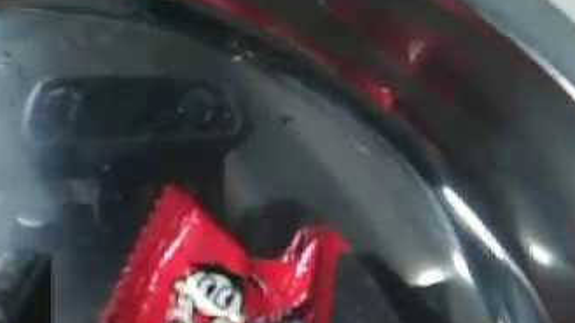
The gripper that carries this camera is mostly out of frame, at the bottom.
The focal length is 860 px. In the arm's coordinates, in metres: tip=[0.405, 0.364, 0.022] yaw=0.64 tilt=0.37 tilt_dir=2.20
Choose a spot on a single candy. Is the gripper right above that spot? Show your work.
Single candy: at (210, 304)
Where the gripper would land: (193, 278)
Error right in the image ≈ 0.002 m
Error up in the image ≈ -0.004 m
Image right, in the arm's axes = (cos(yaw), sin(yaw)) = (cos(0.64), sin(0.64)) = (0.802, 0.597)
Image up, in the arm's axes = (-sin(yaw), cos(yaw)) = (-0.597, 0.802)
Move = error right · image right + error up · image up = 0.002 · (0.802, 0.597) + (-0.004) · (-0.597, 0.802) = (0.004, -0.002) m
New position = tip + move = (0.405, 0.364) + (0.004, -0.002) = (0.409, 0.362) m
Distance to move = √(0.004² + (-0.002)²) = 0.004 m
Lined up (within 0.02 m)? 0.004 < 0.02, so yes
